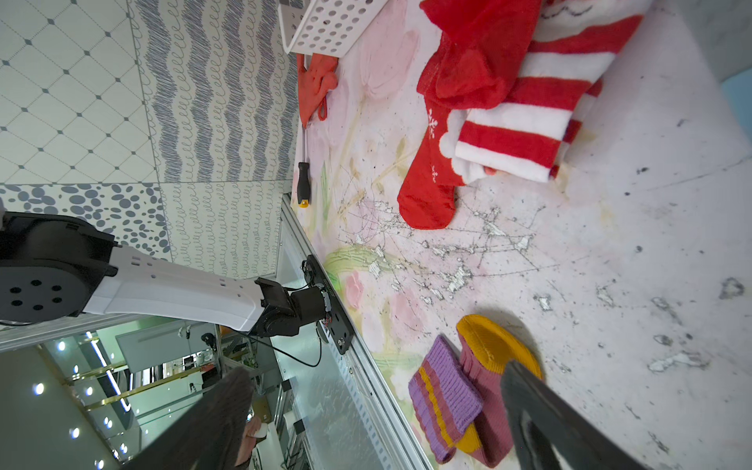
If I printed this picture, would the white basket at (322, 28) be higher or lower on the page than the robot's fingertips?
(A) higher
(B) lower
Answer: A
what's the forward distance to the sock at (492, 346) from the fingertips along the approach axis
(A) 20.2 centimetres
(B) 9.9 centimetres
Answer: B
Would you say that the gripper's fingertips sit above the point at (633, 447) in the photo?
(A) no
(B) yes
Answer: B
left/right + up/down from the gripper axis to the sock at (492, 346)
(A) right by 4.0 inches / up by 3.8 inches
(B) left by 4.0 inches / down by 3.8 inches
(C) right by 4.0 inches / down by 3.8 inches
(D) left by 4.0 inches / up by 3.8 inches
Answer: C
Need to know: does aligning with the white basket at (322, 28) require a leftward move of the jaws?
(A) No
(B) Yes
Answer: B
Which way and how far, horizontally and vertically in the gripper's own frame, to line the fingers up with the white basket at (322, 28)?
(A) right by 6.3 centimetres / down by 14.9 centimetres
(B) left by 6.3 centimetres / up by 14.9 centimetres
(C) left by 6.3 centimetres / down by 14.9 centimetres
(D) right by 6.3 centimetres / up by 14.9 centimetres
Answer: B
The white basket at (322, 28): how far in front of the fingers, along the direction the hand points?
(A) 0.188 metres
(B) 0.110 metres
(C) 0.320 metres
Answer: C
